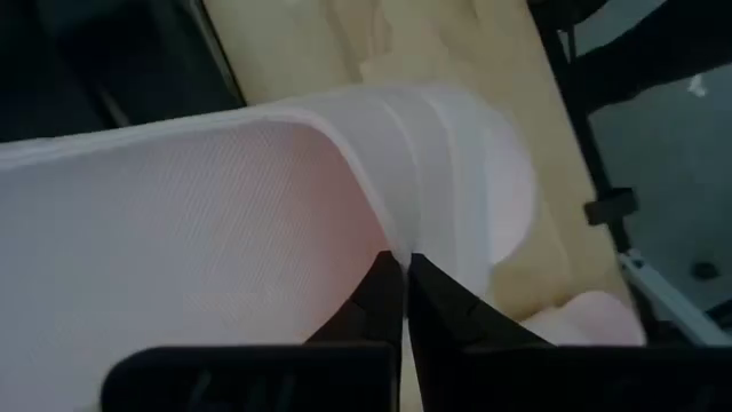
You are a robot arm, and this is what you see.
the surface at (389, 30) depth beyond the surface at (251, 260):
24 centimeters
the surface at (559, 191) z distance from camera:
41 centimeters
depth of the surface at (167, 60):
30 centimeters
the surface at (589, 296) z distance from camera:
39 centimeters
